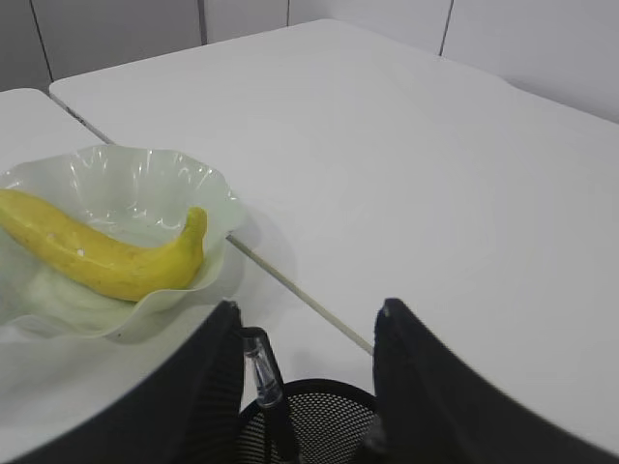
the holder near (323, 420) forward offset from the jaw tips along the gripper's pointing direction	2.4 in.
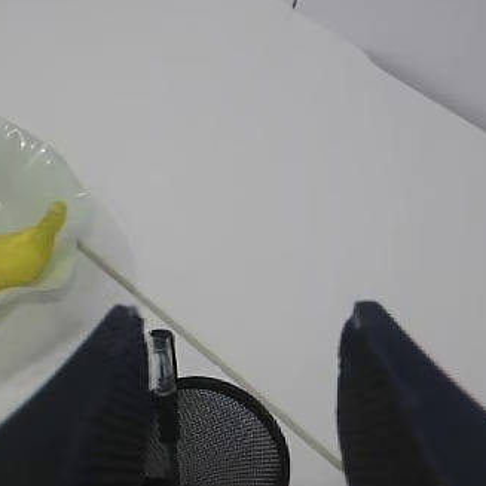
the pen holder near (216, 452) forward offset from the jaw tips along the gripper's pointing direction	8.1 in.
